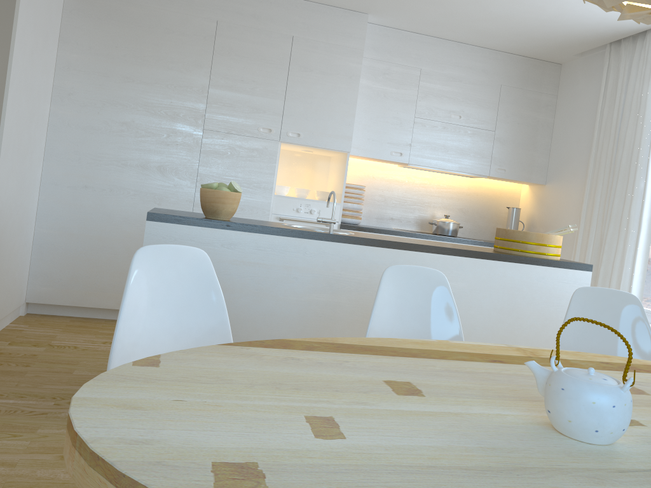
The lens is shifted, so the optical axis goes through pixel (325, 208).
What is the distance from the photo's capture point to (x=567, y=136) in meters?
5.11

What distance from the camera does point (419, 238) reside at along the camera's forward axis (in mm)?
4829

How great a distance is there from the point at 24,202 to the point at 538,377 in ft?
11.9

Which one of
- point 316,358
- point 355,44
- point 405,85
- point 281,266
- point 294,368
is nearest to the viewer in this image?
point 294,368

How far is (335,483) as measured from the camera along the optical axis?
0.73 m

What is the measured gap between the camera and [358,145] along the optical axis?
4.88 metres

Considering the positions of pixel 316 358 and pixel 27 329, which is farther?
pixel 27 329

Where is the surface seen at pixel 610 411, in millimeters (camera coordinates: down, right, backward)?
(349, 490, -967)

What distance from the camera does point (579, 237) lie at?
4670 mm

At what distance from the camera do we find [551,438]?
1.00 meters

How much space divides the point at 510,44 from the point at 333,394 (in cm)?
456

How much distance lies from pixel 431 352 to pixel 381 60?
3.78m

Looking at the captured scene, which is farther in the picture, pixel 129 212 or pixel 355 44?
pixel 355 44

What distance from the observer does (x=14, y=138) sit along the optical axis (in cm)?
338

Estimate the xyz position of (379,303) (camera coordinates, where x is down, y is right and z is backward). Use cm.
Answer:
(35, 20, -207)

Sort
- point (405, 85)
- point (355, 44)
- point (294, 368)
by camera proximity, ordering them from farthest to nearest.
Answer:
point (405, 85)
point (355, 44)
point (294, 368)

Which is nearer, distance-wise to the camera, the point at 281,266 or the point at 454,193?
the point at 281,266

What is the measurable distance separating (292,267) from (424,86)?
2.84m

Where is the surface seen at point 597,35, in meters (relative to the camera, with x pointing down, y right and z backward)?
(-1.37, 2.16, -4.47)

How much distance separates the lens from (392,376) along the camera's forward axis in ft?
4.10

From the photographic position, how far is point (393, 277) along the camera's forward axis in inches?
83.3

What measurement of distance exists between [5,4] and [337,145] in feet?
9.58

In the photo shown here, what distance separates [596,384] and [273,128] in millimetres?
3742
